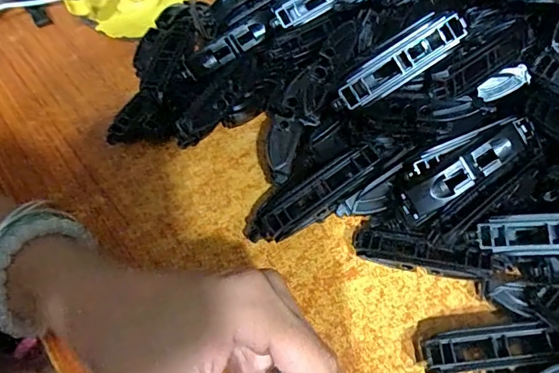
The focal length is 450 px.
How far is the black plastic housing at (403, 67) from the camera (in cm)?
23.9
